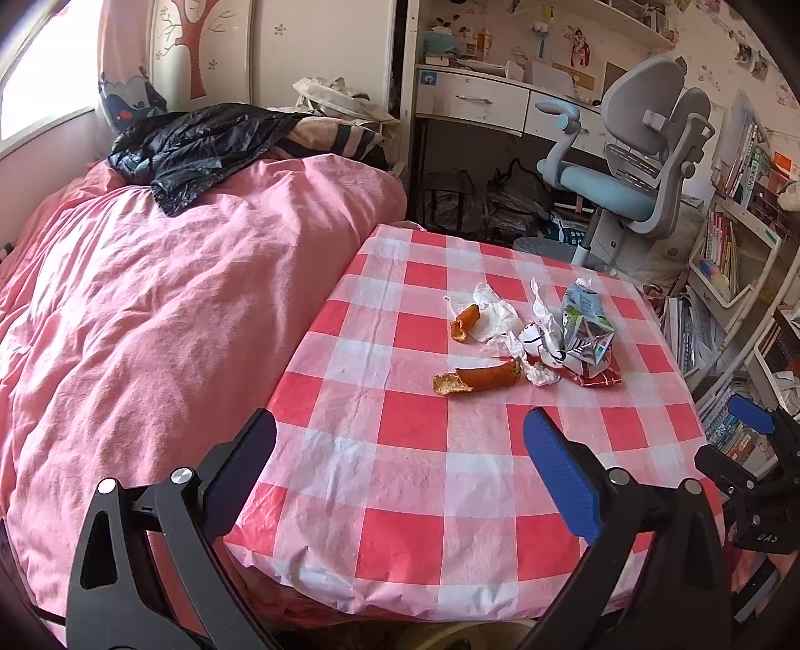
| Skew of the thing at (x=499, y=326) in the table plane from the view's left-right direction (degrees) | 69 |
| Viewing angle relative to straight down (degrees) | 48 |
